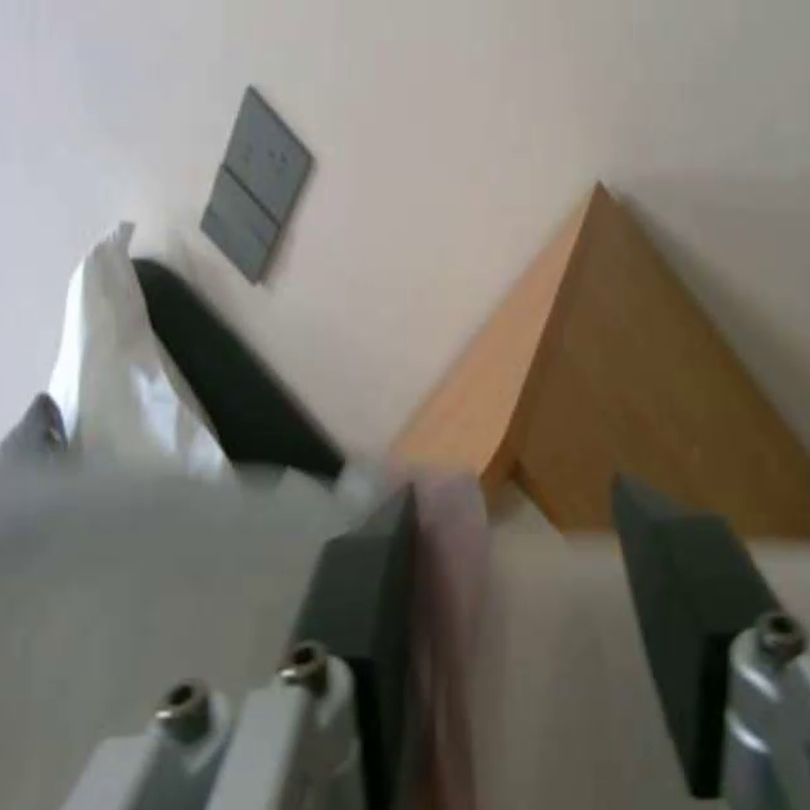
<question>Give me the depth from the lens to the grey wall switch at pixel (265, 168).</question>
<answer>70.5 cm</answer>
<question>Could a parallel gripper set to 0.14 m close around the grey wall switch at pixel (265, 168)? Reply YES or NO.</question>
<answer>YES</answer>
